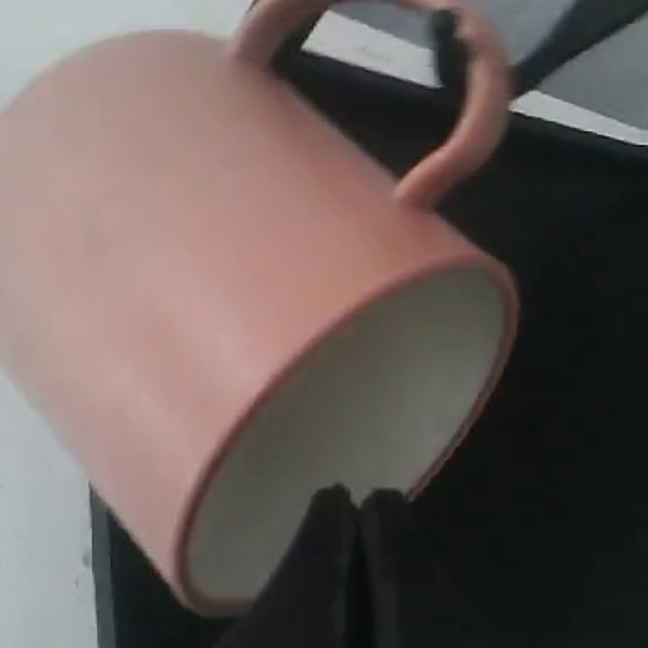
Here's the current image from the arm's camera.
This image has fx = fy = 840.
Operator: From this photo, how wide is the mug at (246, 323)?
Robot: roughly 97 mm
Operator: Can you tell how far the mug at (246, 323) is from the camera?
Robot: roughly 129 mm
